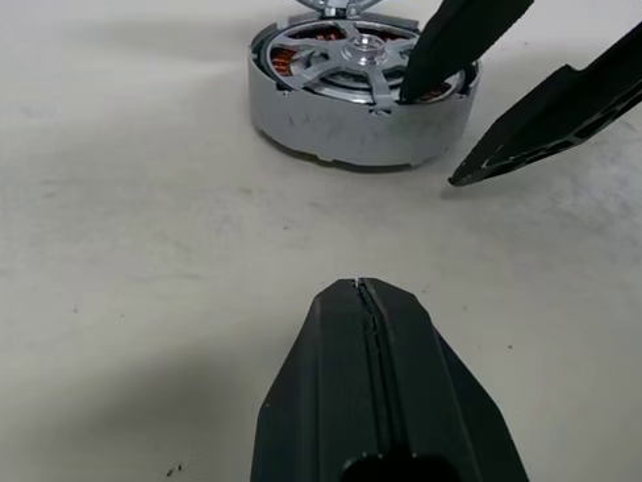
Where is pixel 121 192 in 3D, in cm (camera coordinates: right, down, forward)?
(-7.0, -1.7, 18.0)

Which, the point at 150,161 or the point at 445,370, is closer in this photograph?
the point at 445,370

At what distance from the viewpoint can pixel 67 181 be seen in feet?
0.60

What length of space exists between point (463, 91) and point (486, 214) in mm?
48

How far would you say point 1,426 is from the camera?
0.378 feet

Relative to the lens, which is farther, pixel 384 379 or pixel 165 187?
pixel 165 187

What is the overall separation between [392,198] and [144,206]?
86 mm

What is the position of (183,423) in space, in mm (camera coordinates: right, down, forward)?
(-32, 42, 118)

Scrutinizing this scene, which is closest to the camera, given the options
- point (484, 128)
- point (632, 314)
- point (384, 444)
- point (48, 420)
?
point (384, 444)

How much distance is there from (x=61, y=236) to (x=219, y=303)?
0.06 m

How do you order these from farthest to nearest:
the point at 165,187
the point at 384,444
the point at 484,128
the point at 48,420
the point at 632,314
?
the point at 484,128 → the point at 165,187 → the point at 632,314 → the point at 48,420 → the point at 384,444

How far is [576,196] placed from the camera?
0.634 feet

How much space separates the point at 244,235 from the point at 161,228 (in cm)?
2.7

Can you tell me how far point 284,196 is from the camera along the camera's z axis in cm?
18.4

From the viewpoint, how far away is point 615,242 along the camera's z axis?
0.17 m

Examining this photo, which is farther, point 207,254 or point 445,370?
point 207,254

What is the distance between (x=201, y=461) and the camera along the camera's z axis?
0.11 m

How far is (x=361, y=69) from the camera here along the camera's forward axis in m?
0.20

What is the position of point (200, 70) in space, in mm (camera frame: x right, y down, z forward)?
(-59, -83, 253)

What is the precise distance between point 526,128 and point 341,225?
6.4 centimetres

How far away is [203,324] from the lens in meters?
0.14

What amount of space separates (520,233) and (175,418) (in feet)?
0.41

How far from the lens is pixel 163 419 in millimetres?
119
